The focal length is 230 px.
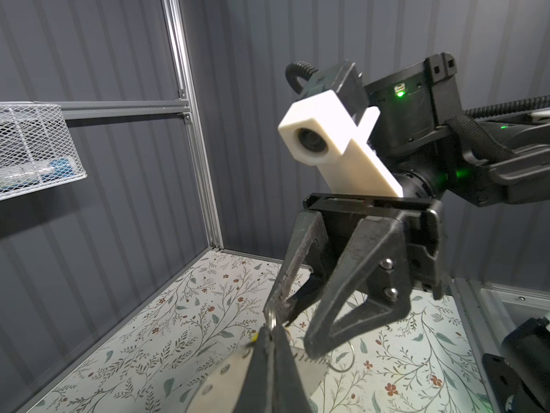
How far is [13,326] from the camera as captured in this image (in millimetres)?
401

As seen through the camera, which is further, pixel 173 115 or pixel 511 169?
pixel 173 115

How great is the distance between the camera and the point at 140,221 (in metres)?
0.61

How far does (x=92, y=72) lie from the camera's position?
0.48 meters

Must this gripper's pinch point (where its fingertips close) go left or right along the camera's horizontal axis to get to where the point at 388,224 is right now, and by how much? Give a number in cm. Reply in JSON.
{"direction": "right", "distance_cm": 6.8}

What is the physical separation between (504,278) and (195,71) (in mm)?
952

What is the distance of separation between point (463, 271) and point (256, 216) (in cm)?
58.0

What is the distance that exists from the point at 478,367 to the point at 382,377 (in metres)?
0.17

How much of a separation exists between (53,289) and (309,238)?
1.847 feet

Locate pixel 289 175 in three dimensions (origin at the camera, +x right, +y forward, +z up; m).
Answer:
(0.043, 0.678, 0.084)

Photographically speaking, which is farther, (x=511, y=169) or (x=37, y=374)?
(x=37, y=374)

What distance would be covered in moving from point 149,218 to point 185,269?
19.1 centimetres

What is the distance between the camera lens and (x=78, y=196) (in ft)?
1.56

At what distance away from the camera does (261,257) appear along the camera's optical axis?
30.40 inches

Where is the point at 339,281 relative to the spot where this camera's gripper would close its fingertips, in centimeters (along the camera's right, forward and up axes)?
(3.8, 3.6, 1.2)

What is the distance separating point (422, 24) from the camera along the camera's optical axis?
45.8 cm

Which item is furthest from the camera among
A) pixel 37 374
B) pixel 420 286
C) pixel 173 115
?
pixel 173 115

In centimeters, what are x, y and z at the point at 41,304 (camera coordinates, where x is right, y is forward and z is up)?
(-44.9, 43.4, -17.5)

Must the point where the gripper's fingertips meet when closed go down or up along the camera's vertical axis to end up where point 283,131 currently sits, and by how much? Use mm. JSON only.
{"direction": "up", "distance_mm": 92}

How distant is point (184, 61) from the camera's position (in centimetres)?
66.8

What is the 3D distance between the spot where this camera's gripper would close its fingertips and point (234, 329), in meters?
0.47

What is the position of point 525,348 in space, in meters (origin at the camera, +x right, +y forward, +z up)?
(0.311, 0.293, -0.164)

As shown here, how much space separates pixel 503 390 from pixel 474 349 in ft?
0.24

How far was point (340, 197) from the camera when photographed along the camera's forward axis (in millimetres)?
183

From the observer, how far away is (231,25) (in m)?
0.60

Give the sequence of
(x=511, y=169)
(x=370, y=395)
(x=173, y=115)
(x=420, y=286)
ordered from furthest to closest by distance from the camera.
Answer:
(x=173, y=115) > (x=370, y=395) > (x=511, y=169) > (x=420, y=286)
